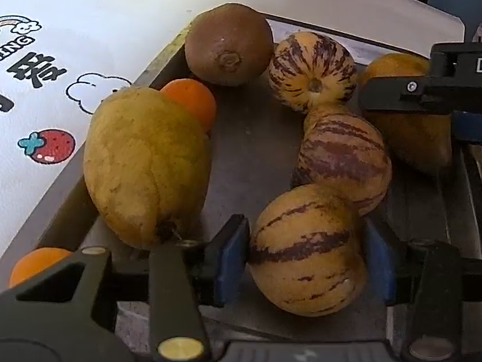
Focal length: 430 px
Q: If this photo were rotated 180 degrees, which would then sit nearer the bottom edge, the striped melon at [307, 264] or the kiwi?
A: the kiwi
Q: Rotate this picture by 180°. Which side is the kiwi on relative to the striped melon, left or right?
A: right
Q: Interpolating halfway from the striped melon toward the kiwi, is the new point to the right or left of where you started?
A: left
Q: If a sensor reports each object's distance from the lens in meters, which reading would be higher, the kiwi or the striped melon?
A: the kiwi
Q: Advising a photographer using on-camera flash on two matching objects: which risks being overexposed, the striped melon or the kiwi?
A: the striped melon
